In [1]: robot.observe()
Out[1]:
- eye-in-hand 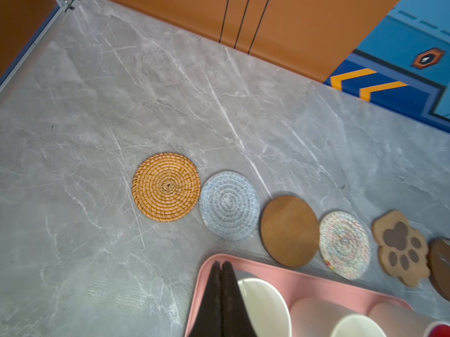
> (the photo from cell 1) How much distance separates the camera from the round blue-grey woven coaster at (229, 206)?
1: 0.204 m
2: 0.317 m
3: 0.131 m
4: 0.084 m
2
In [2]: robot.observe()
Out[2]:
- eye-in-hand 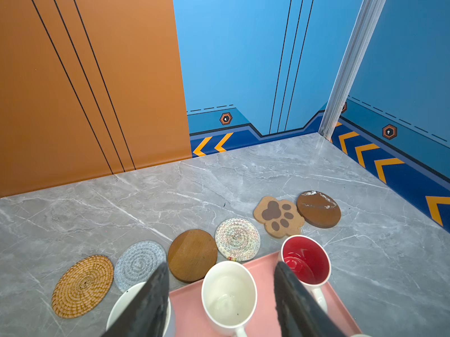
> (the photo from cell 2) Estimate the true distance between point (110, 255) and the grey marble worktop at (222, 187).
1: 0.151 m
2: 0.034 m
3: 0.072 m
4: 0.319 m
4
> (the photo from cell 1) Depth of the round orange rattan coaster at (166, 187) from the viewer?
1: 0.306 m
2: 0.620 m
1
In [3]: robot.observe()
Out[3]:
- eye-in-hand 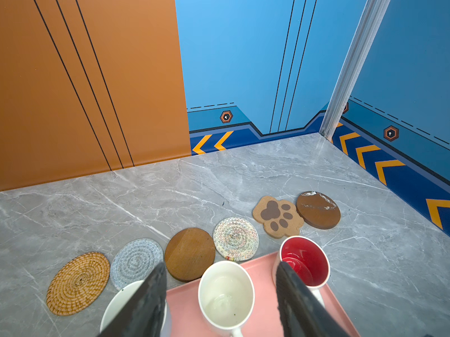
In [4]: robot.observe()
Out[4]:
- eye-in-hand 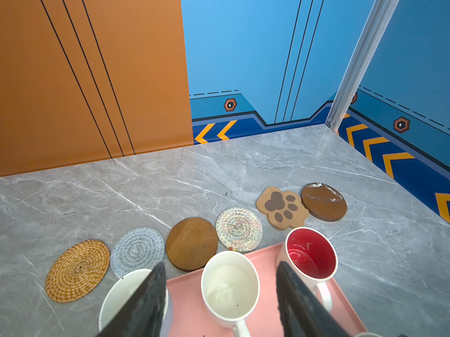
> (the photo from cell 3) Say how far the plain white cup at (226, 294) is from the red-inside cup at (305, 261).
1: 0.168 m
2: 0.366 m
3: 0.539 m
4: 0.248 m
1
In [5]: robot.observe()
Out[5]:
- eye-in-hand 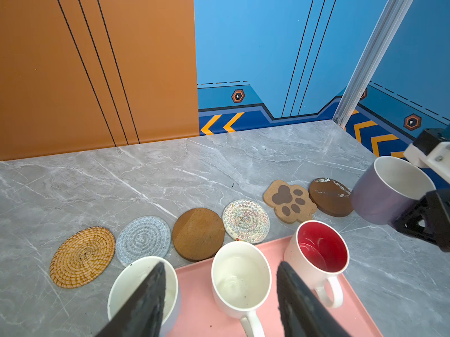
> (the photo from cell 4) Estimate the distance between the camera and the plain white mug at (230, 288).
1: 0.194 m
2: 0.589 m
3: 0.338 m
3
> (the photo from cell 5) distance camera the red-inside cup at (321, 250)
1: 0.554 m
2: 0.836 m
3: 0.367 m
3
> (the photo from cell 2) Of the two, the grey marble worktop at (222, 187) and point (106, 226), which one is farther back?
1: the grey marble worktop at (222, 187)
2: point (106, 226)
1
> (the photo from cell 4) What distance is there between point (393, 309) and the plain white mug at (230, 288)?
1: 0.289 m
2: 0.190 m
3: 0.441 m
1
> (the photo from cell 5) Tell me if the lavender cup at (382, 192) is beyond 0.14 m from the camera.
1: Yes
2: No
1
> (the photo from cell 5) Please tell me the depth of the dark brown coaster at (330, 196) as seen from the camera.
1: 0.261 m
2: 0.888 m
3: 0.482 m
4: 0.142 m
3
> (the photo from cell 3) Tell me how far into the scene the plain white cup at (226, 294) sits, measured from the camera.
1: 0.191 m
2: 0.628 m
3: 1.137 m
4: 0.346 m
4
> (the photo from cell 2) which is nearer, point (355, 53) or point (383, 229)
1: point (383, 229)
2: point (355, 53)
1
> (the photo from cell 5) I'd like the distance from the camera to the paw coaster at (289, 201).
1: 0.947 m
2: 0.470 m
2
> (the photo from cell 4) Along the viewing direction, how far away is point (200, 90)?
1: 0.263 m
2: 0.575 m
2
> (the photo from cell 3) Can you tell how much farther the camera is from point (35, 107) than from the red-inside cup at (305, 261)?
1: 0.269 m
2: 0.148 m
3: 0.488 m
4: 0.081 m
4
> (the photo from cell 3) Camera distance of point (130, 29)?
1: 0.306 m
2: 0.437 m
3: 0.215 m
2
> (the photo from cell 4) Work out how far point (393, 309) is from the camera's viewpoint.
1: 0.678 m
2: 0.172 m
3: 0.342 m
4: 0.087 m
3
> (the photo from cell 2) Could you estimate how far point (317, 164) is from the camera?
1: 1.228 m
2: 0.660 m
2
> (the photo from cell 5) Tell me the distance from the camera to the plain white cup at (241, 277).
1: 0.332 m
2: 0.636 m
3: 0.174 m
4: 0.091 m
1
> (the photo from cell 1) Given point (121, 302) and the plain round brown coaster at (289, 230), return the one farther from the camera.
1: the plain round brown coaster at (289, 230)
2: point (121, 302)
1
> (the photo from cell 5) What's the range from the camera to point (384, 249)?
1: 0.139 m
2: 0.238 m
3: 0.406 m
3
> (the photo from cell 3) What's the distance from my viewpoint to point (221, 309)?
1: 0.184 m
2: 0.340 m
2
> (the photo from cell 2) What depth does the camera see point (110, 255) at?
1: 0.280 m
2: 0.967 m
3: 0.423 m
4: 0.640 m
3
